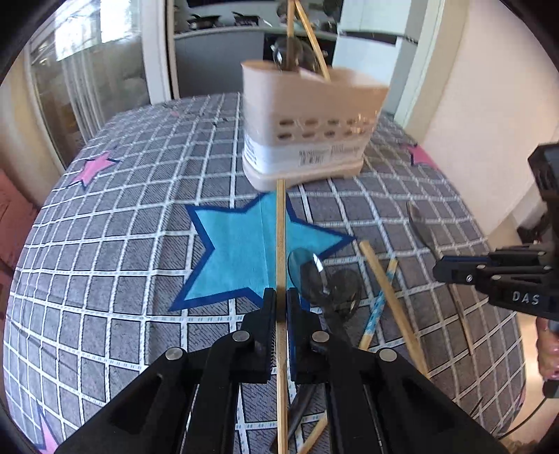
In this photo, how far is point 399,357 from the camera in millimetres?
61

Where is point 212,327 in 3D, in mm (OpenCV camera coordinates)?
(-53, 67, 150)

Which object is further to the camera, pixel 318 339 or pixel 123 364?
pixel 123 364

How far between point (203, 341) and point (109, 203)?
0.710 ft

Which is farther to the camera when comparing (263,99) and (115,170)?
(115,170)

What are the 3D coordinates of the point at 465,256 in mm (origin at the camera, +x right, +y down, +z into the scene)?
(161, 16, 138)

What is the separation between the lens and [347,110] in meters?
0.180

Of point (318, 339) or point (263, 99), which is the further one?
point (263, 99)

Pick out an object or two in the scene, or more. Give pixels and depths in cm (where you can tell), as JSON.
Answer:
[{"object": "beige perforated plastic utensil caddy", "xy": [307, 129], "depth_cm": 18.8}, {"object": "long pale wooden chopstick", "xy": [280, 227]}]

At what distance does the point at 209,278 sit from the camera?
0.567ft

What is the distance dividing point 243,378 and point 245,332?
19 mm

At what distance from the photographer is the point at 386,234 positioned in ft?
0.708

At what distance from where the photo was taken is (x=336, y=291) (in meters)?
0.176

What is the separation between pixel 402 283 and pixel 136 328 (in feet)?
0.800

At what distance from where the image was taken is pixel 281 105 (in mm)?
159

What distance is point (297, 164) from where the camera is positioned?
22.2 centimetres

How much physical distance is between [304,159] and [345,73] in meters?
0.137

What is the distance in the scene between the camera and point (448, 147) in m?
0.392
